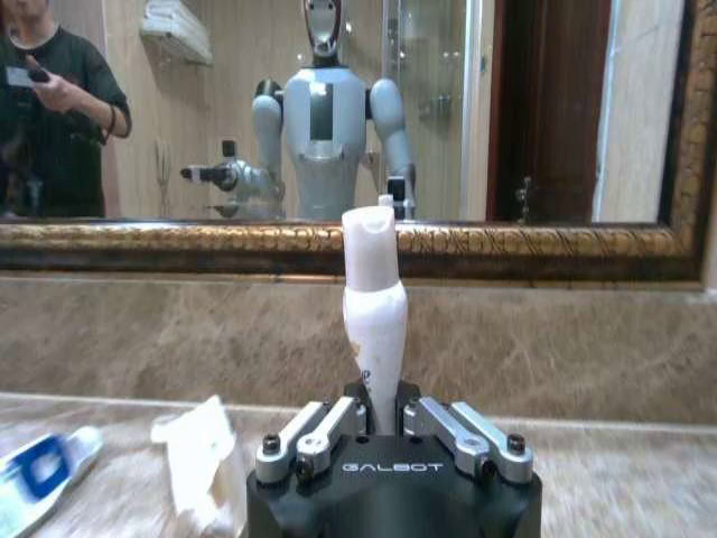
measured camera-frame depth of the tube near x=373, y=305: 19 cm
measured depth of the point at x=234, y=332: 46 cm
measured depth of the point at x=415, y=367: 44 cm
